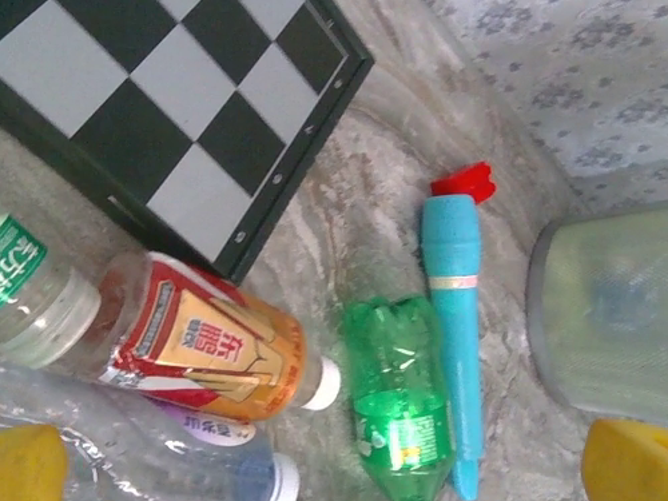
- The gripper needs to line up with the chessboard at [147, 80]; what side-to-side move does that take?
- 3.0 in left
- Current distance from fingertips to the orange-labelled bottle?
- Roughly 5.3 in
- How far ahead of the fingertips, along the approach axis, is the chessboard?
- Roughly 6.7 in
